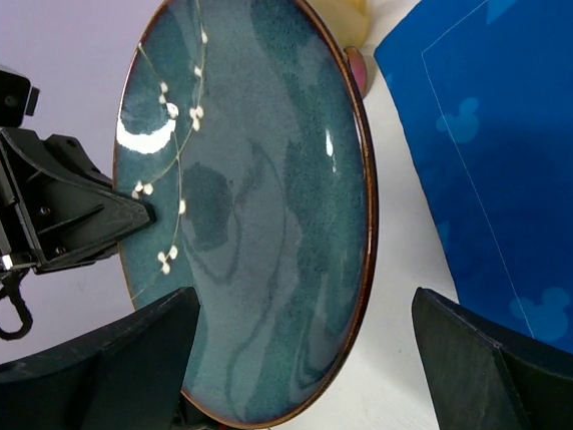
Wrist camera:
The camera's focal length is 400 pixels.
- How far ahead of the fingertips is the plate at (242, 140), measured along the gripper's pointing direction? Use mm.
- About 72 millimeters.
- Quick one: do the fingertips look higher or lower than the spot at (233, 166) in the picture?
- Lower.
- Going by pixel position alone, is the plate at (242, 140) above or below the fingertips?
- Above.
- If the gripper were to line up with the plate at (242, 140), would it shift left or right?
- Left.
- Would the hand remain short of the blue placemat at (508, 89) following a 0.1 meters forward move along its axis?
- Yes.
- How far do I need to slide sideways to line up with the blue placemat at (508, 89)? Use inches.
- Right by 5.8 inches.
